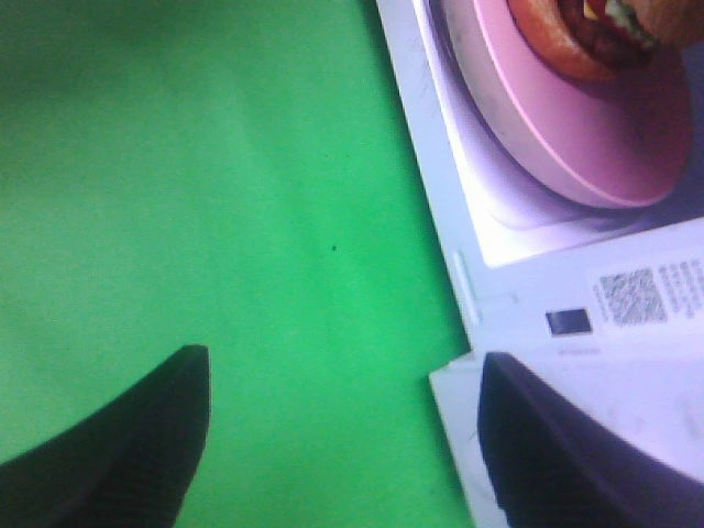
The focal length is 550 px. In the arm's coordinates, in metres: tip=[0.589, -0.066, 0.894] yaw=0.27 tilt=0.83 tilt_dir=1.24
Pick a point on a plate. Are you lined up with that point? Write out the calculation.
Plate: at (571, 143)
Where the gripper would land if it went straight down: (170, 397)
Gap right in the image: about 0.189 m
Gap up in the image: about 0.139 m
Image right, in the arm's axes = (cos(yaw), sin(yaw)) = (cos(0.27), sin(0.27)) = (0.964, 0.267)
Image up, in the arm's axes = (-sin(yaw), cos(yaw)) = (-0.267, 0.964)
Move = gap right * image right + gap up * image up = 0.189 * (0.964, 0.267) + 0.139 * (-0.267, 0.964) = (0.145, 0.184) m
Goal = tip + move = (0.589, -0.066) + (0.145, 0.184) = (0.734, 0.118) m
Distance to move = sqrt(0.145^2 + 0.184^2) = 0.234 m
Lined up (within 0.02 m)? 0.234 >= 0.02, so no
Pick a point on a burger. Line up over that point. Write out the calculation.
Burger: at (582, 28)
Where the gripper would land if it went straight down: (170, 397)
Gap right in the image: about 0.174 m
Gap up in the image: about 0.193 m
Image right, in the arm's axes = (cos(yaw), sin(yaw)) = (cos(0.27), sin(0.27)) = (0.964, 0.267)
Image up, in the arm's axes = (-sin(yaw), cos(yaw)) = (-0.267, 0.964)
Move = gap right * image right + gap up * image up = 0.174 * (0.964, 0.267) + 0.193 * (-0.267, 0.964) = (0.116, 0.233) m
Goal = tip + move = (0.589, -0.066) + (0.116, 0.233) = (0.705, 0.167) m
Distance to move = sqrt(0.116^2 + 0.233^2) = 0.260 m
Lined up to begin with (within 0.02 m)? 0.260 >= 0.02, so no
